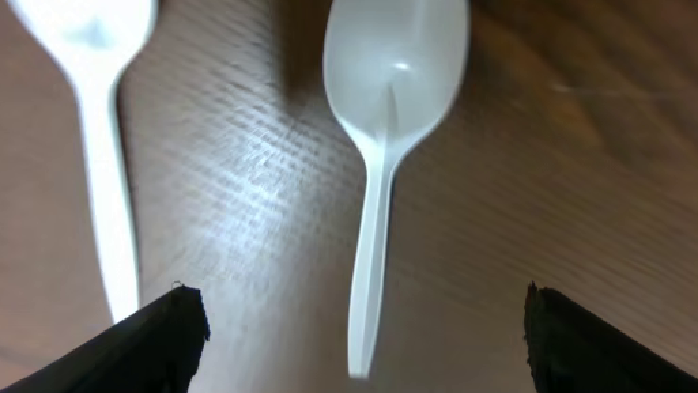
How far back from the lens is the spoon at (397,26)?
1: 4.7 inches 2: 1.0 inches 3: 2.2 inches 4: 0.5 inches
1
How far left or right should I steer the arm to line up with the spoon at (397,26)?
0.4 inches to the right
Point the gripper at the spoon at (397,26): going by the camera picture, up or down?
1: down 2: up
2
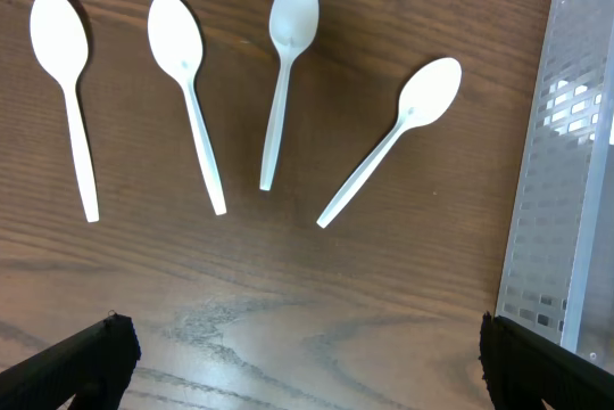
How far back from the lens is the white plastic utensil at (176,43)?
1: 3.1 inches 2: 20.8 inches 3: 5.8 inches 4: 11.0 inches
4
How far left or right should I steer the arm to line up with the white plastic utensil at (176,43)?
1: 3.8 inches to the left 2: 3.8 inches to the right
1
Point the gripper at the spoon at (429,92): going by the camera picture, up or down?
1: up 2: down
1
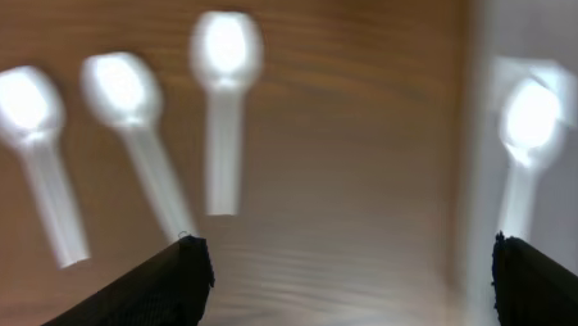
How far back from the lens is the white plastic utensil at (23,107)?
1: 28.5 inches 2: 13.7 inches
2
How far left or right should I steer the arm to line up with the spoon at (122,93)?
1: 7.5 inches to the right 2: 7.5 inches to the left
2
